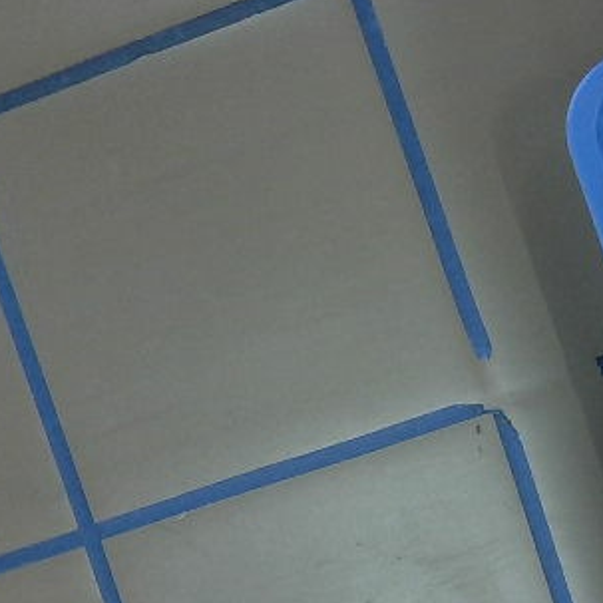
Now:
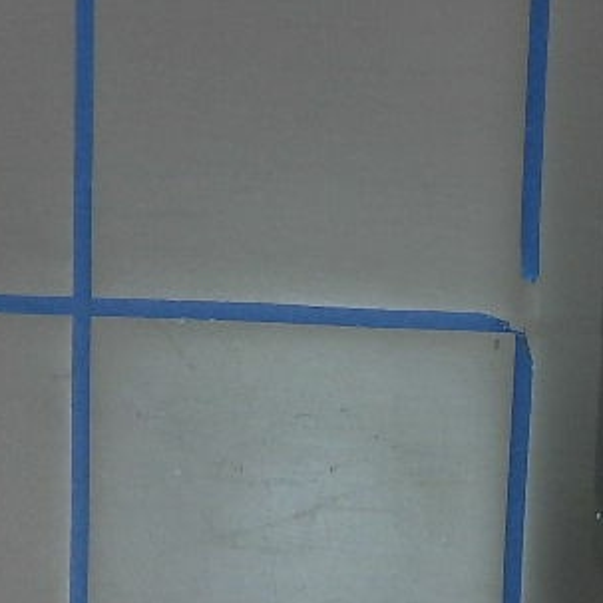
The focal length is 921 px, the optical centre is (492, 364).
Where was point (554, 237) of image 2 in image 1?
[492, 309]
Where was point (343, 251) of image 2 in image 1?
[303, 396]
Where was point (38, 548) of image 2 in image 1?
out of view
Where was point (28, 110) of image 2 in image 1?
out of view
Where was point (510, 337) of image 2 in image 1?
[488, 417]
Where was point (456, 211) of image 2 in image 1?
[393, 319]
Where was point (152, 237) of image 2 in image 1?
[128, 448]
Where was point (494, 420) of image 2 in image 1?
[502, 502]
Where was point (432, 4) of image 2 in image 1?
[300, 139]
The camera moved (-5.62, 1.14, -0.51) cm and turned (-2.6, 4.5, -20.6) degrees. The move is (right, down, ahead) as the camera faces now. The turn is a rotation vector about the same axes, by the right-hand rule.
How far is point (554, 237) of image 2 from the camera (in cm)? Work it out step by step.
Same point in image 1: (492, 309)
Lens distortion: small
Without the rotation = (492, 309) rotated by (2.6, -4.5, 20.6) degrees = (448, 258)
Parallax in x = 448 − 554 = -106 px
Pixels from centre = 448 − 492 = -44 px
Depth = (focal length × move right − pixels from centre × move ahead) ÷ parallax = (921 × (-5.62) − (-44) × (-0.51)) ÷ (-106) = (-5176.02 − 22.44) ÷ (-106) = -5198.46 ÷ (-106) = 49.0 cm
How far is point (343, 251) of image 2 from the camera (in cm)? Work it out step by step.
Same point in image 1: (303, 396)
Lens distortion: small
Without the rotation = (303, 396) rotated by (2.6, -4.5, 20.6) degrees = (236, 272)
Parallax in x = 236 − 343 = -107 px
Pixels from centre = 236 − 492 = -256 px
Depth = (focal length × move right − pixels from centre × move ahead) ÷ parallax = (921 × (-5.62) − (-256) × (-0.51)) ÷ (-107) = (-5176.02 − 130.56) ÷ (-107) = -5306.58 ÷ (-107) = 49.6 cm
